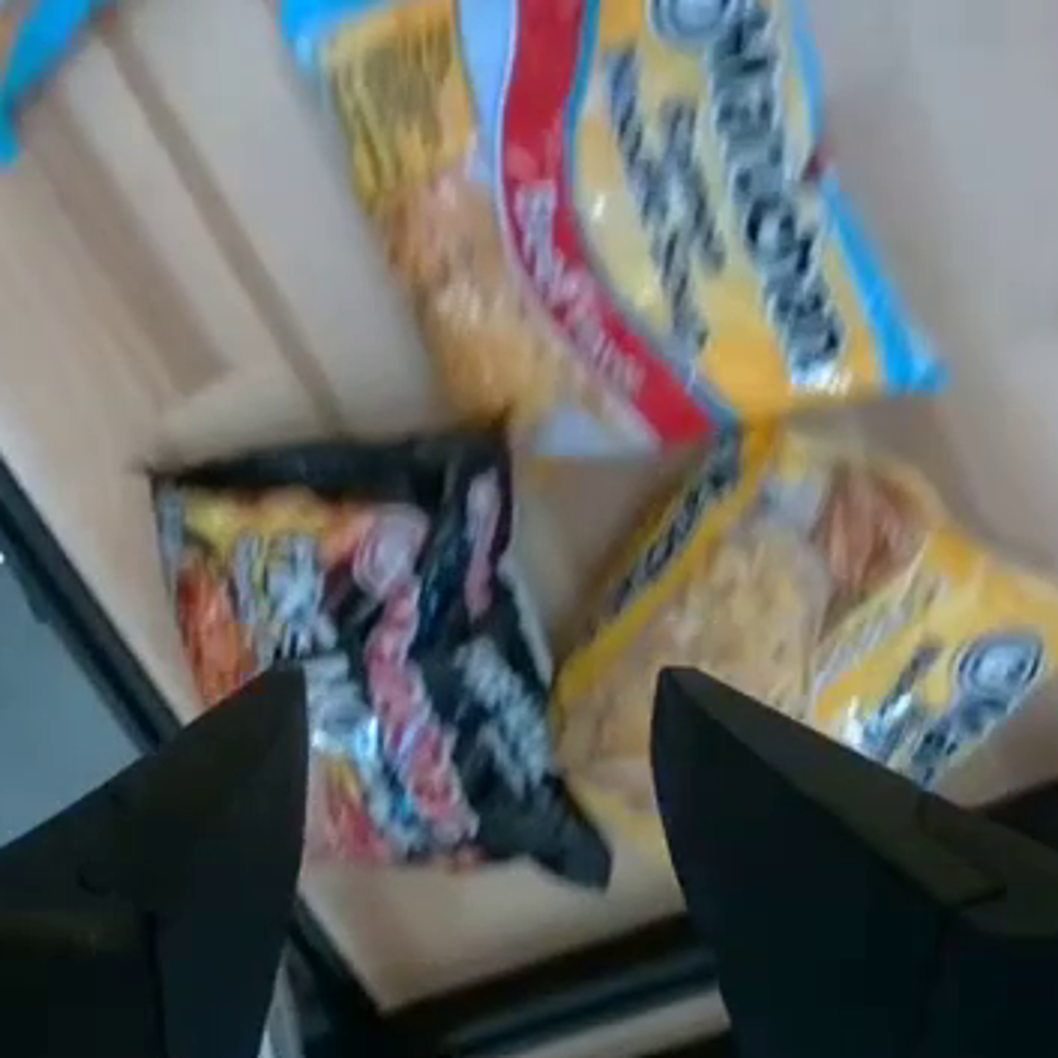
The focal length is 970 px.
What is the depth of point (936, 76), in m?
0.23
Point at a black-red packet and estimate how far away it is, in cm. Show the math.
Position in the image: (379, 666)
Endpoints: (317, 443), (426, 861)
Apparent size = √((426 - 317)² + (861 - 443)²) = 432 px
Real size ≈ 11.8 cm
Depth = focal length · real size / apparent size = 970 · 11.8 / 432 = 26.5 cm
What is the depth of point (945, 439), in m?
0.26
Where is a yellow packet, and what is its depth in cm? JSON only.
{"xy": [864, 633], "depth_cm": 24.4}
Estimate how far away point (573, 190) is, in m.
0.21
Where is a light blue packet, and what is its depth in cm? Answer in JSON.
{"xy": [669, 193], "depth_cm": 20.7}
